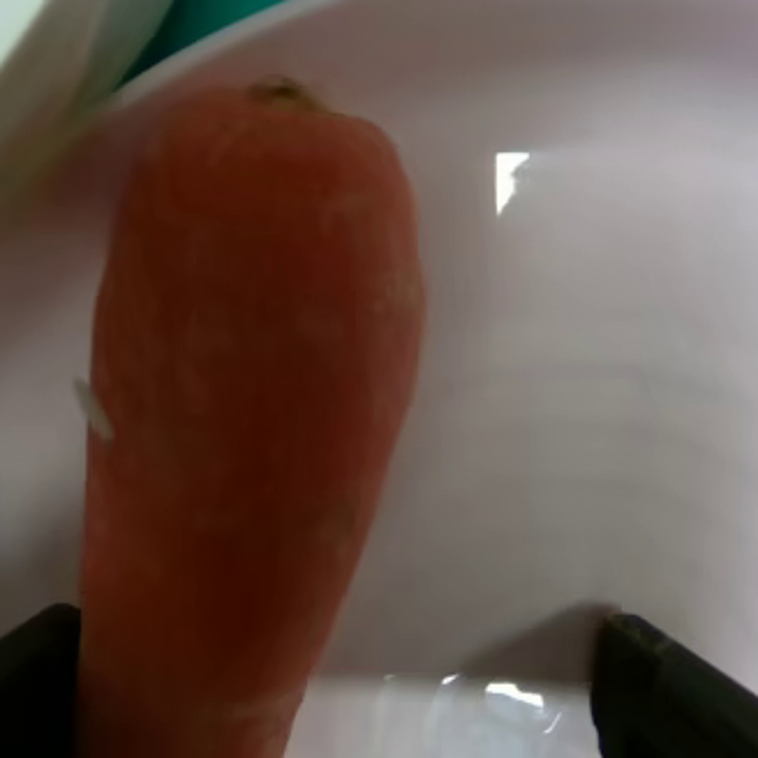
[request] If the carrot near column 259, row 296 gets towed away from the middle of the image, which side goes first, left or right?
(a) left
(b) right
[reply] a
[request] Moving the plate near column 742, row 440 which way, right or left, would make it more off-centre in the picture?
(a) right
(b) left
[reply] a
